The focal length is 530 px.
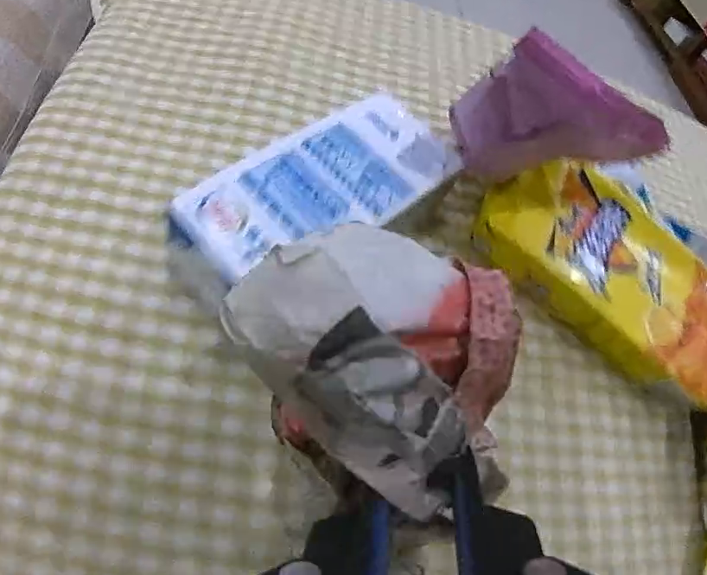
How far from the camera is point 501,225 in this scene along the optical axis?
204 millimetres

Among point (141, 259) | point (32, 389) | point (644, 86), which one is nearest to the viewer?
point (32, 389)

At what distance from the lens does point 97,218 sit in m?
0.198

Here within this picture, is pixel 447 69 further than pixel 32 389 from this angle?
Yes

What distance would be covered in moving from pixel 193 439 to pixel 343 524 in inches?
3.68

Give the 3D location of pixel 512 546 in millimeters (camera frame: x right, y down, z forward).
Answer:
(26, 44, 80)

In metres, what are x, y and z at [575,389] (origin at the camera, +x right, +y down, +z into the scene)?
(0.095, 0.043, 0.212)

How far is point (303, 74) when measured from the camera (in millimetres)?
268

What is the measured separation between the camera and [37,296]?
176 millimetres

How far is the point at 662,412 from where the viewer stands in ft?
0.716

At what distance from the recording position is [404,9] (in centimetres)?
32.8

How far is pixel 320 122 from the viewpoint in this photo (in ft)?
0.659

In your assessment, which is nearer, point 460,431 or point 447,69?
point 460,431

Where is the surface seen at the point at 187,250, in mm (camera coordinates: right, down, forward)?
(-57, -13, 175)

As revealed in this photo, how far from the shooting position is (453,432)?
0.110 meters

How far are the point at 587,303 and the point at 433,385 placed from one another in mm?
123

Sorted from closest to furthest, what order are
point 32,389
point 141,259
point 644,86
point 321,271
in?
point 321,271 < point 32,389 < point 141,259 < point 644,86

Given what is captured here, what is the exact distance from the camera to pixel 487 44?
0.331 meters

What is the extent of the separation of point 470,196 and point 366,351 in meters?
0.169

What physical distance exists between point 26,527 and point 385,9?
0.343 metres

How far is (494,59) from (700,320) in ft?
0.713

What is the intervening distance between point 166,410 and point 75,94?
165 mm

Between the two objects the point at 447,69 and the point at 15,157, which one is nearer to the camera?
the point at 15,157
